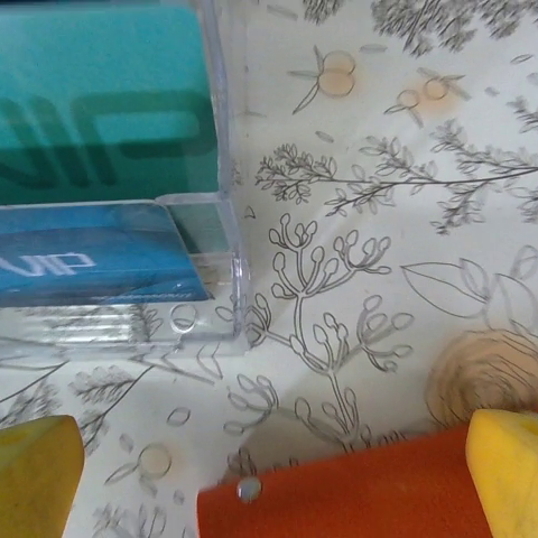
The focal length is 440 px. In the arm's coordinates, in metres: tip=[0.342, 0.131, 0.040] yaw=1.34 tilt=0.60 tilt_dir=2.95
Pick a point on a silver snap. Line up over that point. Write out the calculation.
Silver snap: pixel (250, 487)
Spot straight below the gripper: (277, 412)
Error right in the picture ≈ -0.008 m
Error up in the picture ≈ -0.016 m
Picture right, in the arm's axes = (cos(yaw), sin(yaw)) = (cos(1.34), sin(1.34)) = (0.229, 0.973)
Picture up, in the arm's axes = (-sin(yaw), cos(yaw)) = (-0.973, 0.229)
Move = error right × picture right + error up × picture up = -0.008 × (0.229, 0.973) + (-0.016) × (-0.973, 0.229) = (0.014, -0.011) m
New position = tip + move = (0.342, 0.131) + (0.014, -0.011) = (0.356, 0.120) m
Length of the move = √(0.014² + (-0.011)²) = 0.018 m
Lined up already (within 0.02 m)? 0.018 < 0.02, so yes
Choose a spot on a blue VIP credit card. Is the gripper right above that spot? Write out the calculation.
Blue VIP credit card: pixel (111, 252)
Spot straight below the gripper: (277, 412)
Error right in the picture ≈ -0.034 m
Error up in the picture ≈ 0.039 m
Picture right, in the arm's axes = (cos(yaw), sin(yaw)) = (cos(1.34), sin(1.34)) = (0.229, 0.973)
Picture up, in the arm's axes = (-sin(yaw), cos(yaw)) = (-0.973, 0.229)
Move = error right × picture right + error up × picture up = -0.034 × (0.229, 0.973) + 0.039 × (-0.973, 0.229) = (-0.046, -0.024) m
New position = tip + move = (0.342, 0.131) + (-0.046, -0.024) = (0.296, 0.107) m
Length of the move = √((-0.046)² + (-0.024)²) = 0.052 m
Lined up (within 0.02 m)? 0.052 ≥ 0.02, so no
